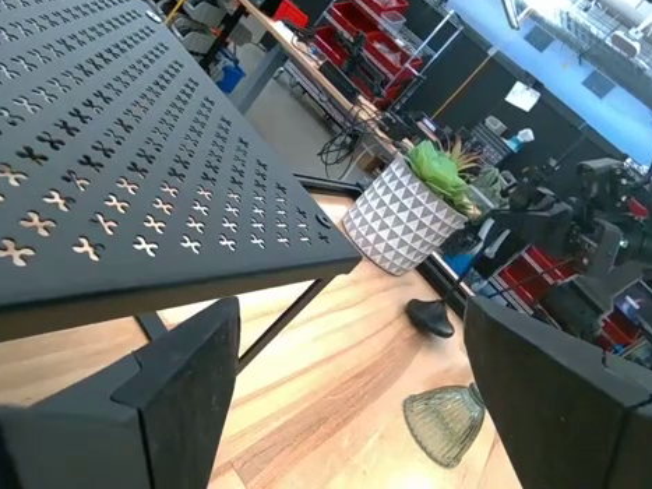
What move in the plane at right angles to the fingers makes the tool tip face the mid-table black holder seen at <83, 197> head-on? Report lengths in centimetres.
left by 6.9 centimeters; up by 2.7 centimeters

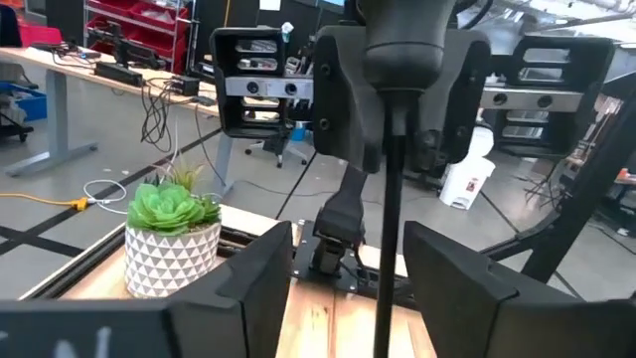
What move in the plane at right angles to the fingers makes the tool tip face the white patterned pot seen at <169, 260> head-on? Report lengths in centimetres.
left by 21.9 centimeters; down by 19.6 centimeters

